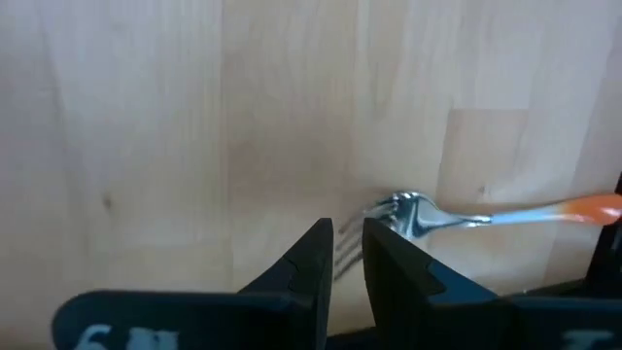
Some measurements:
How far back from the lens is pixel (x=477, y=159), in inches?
5.9 inches
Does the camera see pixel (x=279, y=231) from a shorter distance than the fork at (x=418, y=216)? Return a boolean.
true
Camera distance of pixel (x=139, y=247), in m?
0.110 metres
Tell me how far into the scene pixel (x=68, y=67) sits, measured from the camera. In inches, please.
3.5 inches
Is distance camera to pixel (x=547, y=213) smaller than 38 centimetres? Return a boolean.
true
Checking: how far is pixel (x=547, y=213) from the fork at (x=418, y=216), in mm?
92 millimetres
